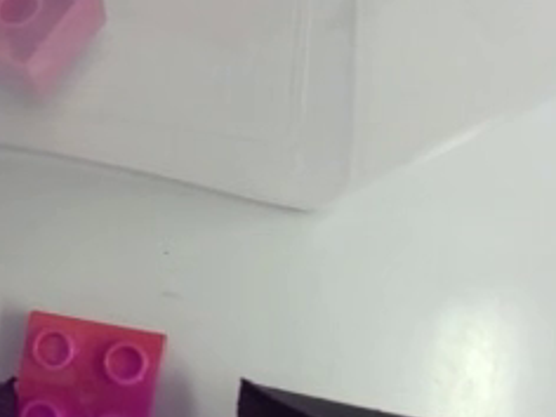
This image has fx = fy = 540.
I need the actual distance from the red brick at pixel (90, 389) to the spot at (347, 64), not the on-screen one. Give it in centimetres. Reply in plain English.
From the red brick at pixel (90, 389) to the spot at (347, 64) it is 11.8 cm.
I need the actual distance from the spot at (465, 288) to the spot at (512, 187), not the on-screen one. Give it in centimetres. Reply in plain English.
From the spot at (465, 288) to the spot at (512, 187) it is 3.8 cm.
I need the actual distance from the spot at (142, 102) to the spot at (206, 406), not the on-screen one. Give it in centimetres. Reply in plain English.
From the spot at (142, 102) to the spot at (206, 406) it is 8.5 cm.
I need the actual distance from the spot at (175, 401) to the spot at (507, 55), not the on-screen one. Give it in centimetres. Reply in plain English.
From the spot at (175, 401) to the spot at (507, 55) it is 16.0 cm.
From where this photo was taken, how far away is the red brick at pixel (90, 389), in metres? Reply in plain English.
The distance from the camera to the red brick at pixel (90, 389) is 0.105 m.
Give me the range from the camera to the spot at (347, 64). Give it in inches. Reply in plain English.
Along the camera's viewing axis, the spot at (347, 64) is 6.4 in out.
